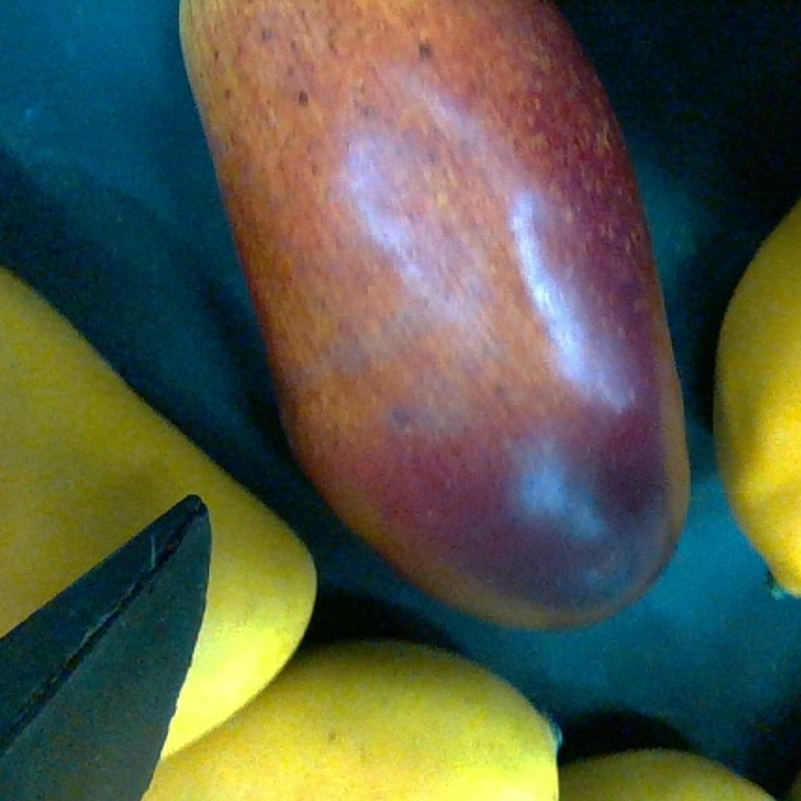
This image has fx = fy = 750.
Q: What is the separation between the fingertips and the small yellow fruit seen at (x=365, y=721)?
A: 0.052m, roughly.
